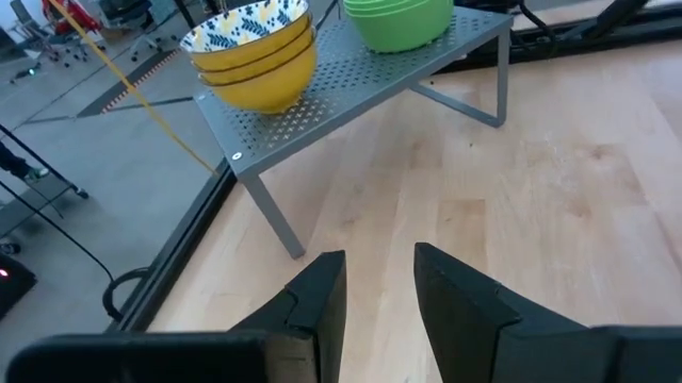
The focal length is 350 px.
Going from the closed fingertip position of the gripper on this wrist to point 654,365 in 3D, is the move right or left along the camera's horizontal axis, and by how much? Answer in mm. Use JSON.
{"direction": "right", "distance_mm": 22}

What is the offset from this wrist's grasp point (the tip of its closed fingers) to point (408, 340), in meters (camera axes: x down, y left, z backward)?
(0.103, -0.044, -0.177)

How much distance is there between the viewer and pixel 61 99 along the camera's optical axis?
3.816 metres

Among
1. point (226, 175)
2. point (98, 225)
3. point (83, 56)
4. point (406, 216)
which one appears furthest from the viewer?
point (83, 56)

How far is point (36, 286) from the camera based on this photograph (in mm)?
1765

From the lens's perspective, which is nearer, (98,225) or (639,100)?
(639,100)

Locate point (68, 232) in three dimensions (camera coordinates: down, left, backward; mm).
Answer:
(221, 1620, -2008)

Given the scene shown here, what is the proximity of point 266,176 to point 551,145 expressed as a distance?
0.368 meters

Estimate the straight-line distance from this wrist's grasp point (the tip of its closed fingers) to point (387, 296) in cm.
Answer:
22.6

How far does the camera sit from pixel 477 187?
1.232 ft

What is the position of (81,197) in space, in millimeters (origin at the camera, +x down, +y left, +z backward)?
(15, 1697, -2208)

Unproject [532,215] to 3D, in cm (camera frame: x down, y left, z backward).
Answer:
(2.0, -18.3, -33.3)

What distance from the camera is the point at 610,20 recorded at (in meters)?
0.450

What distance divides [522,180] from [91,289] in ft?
6.387

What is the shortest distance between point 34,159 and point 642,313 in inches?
129.72

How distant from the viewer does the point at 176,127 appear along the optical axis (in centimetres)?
257.0

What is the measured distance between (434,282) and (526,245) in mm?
273

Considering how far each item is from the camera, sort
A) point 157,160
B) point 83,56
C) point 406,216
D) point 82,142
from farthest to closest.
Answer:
point 83,56 → point 82,142 → point 157,160 → point 406,216

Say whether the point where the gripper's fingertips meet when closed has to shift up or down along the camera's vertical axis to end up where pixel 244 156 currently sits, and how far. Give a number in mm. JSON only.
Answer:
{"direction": "up", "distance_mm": 53}

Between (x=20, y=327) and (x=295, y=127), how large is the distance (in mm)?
2066

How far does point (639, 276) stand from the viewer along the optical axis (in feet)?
0.880

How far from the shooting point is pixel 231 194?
0.505 metres

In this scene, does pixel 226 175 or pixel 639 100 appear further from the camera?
pixel 226 175

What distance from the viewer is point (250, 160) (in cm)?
30.0

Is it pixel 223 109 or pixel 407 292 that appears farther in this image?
pixel 223 109

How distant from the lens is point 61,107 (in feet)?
11.838

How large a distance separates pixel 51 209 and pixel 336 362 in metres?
2.921
